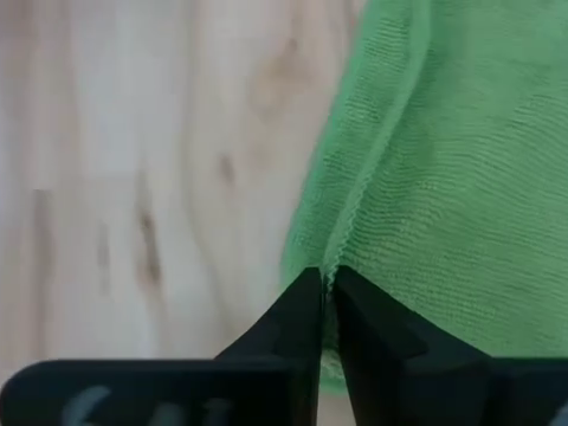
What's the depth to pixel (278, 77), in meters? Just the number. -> 0.158
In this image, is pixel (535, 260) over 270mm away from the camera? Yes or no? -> No
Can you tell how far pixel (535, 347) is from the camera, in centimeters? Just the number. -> 11.7
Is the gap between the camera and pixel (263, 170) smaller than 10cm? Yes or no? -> No
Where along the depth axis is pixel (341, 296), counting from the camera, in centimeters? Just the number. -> 8.9
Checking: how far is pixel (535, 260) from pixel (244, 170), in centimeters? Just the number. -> 10.6
